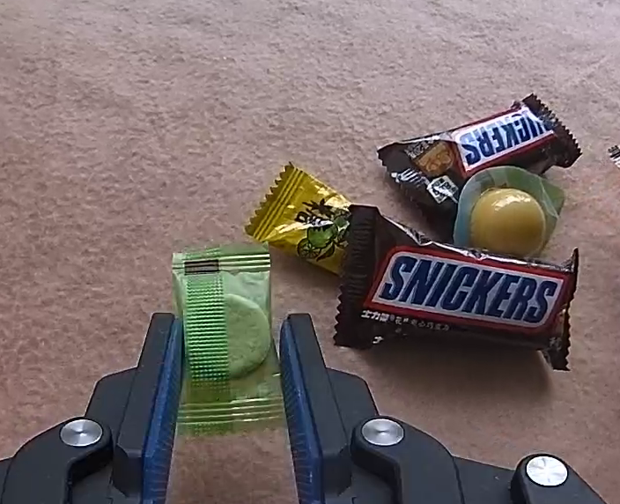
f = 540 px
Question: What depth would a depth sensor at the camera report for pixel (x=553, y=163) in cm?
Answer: 19.7

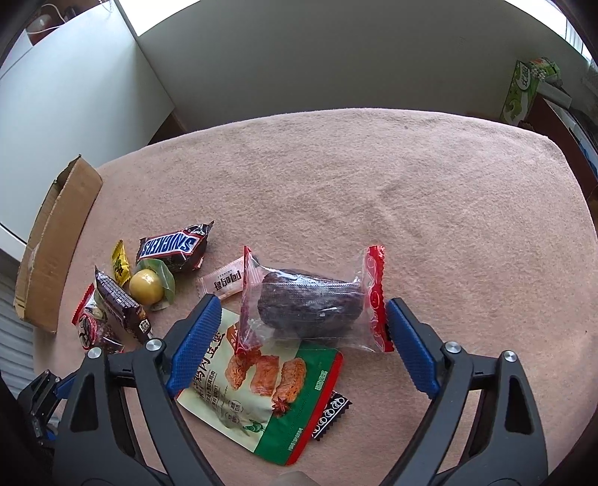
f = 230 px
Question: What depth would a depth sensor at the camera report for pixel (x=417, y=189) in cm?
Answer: 14.3

